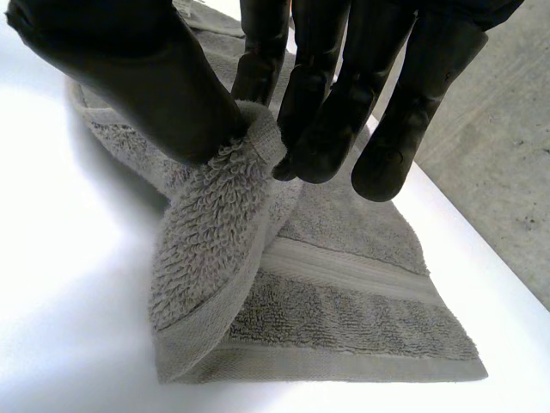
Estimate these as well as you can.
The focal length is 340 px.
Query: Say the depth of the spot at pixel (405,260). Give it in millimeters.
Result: 337 mm, roughly.
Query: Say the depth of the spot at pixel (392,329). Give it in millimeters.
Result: 258 mm, roughly.
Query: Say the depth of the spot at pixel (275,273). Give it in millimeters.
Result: 231 mm, roughly.
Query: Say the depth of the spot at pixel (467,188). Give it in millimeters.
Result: 636 mm, roughly.
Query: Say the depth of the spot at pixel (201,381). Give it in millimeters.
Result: 156 mm, roughly.
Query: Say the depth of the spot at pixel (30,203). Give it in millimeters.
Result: 167 mm, roughly.
